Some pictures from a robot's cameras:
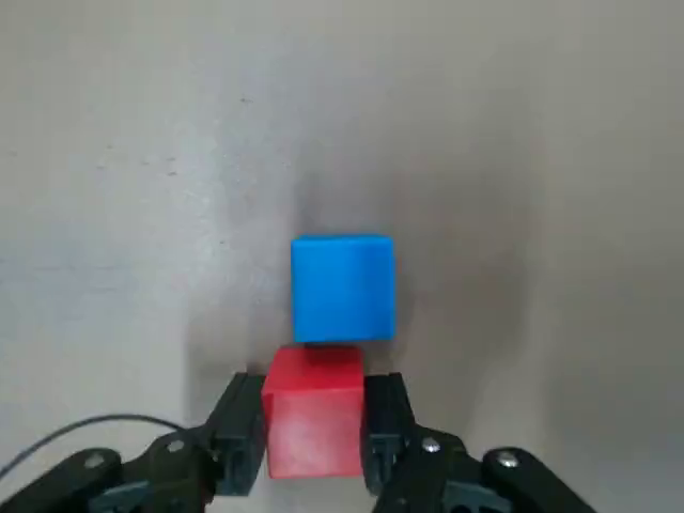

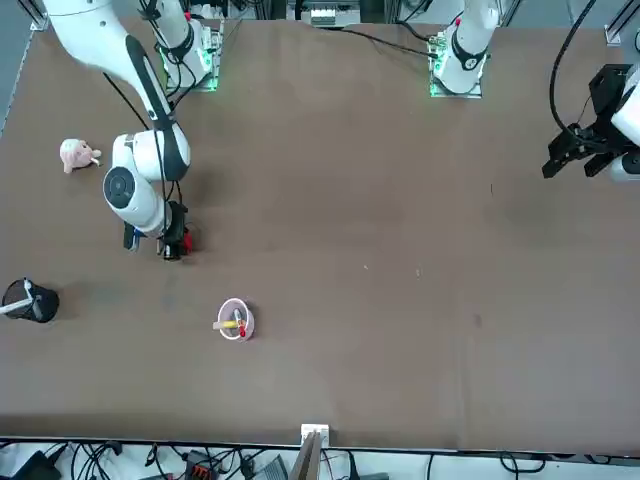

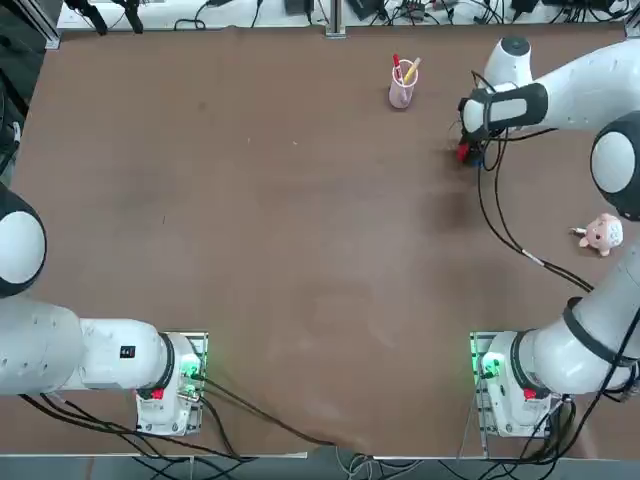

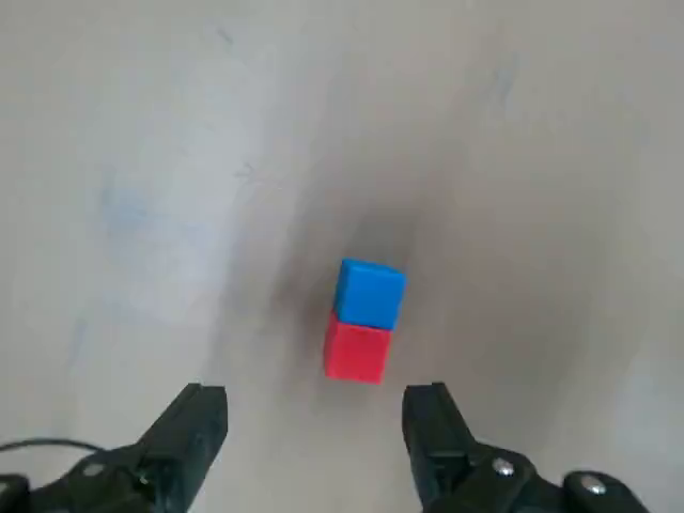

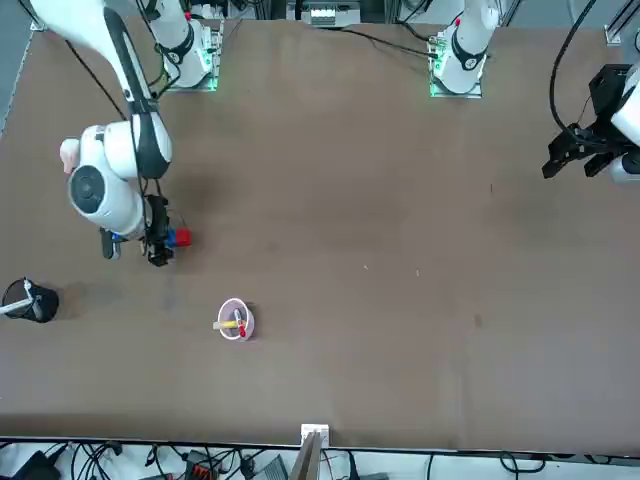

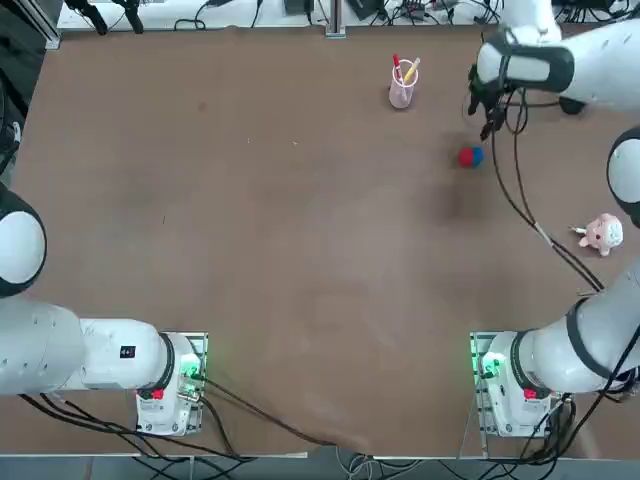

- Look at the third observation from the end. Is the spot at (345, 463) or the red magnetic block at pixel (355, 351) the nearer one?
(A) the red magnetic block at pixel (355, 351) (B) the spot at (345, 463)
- (A)
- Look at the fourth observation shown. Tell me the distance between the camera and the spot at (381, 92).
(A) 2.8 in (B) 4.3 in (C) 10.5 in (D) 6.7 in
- (C)
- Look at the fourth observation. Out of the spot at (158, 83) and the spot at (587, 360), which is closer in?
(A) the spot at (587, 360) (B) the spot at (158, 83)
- (B)
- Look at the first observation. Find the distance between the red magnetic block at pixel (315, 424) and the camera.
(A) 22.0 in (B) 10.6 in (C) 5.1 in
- (C)
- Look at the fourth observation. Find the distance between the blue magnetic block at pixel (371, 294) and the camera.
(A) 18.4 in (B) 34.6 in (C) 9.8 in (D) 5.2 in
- (C)
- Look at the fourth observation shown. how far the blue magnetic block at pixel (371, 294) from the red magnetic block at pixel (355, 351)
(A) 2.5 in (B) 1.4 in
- (B)
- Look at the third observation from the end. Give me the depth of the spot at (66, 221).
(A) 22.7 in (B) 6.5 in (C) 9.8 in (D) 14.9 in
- (C)
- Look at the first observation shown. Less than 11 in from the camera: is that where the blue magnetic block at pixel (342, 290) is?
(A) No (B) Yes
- (B)
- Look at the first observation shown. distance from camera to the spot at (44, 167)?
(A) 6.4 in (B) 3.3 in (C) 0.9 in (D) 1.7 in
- (A)
